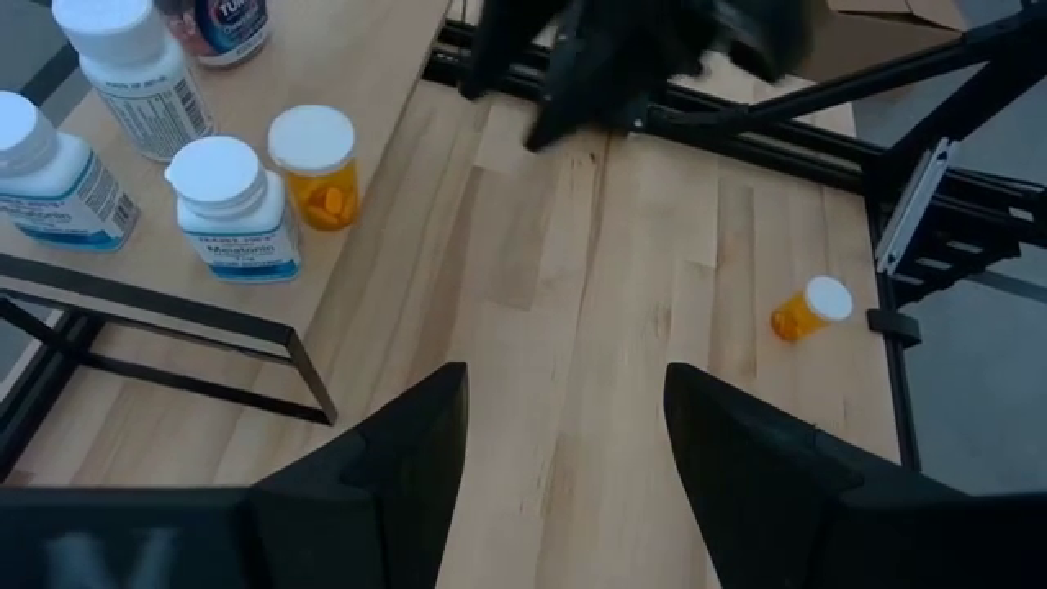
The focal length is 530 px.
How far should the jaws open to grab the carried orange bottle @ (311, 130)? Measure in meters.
0.037
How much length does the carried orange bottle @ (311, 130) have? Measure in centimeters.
7.2
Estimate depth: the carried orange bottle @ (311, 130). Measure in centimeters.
28.9
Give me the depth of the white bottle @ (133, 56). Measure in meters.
0.273
